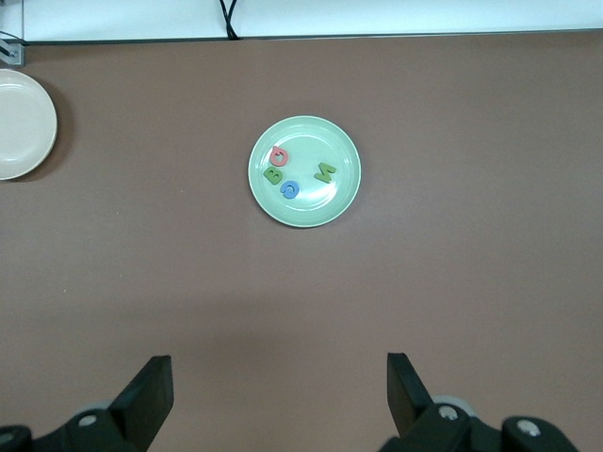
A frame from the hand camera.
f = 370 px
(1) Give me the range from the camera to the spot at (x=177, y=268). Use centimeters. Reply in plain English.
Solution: Looks like 65.6 centimeters.
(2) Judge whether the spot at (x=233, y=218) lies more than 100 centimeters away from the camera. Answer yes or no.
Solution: no
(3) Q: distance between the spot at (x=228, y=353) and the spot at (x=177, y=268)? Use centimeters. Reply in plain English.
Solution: approx 17.7 centimeters
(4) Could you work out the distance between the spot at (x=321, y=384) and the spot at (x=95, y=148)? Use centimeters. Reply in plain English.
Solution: I'd say 59.4 centimeters.
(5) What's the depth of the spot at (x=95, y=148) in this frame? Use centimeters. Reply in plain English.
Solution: The camera is 66.5 centimeters from the spot at (x=95, y=148).
